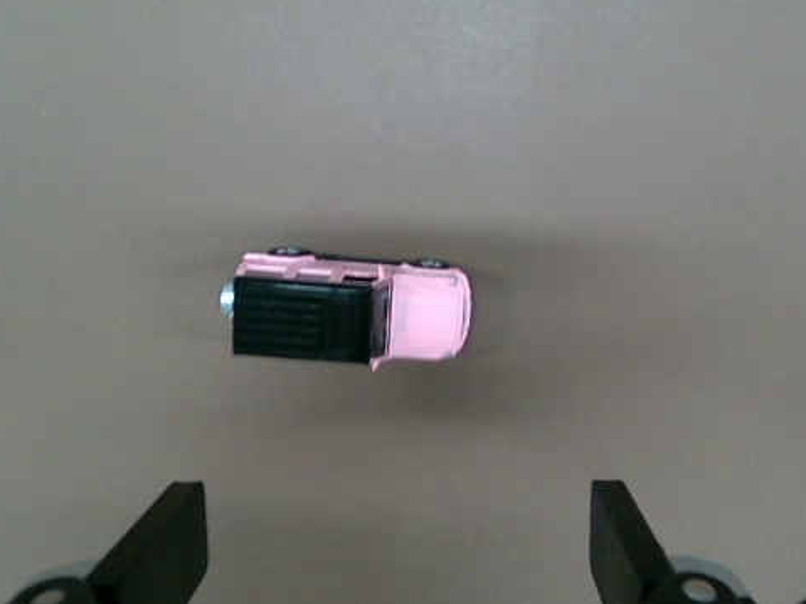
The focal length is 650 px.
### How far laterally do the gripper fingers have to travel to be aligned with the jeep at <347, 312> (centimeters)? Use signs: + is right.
-3.7

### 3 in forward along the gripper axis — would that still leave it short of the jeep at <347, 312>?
Yes.

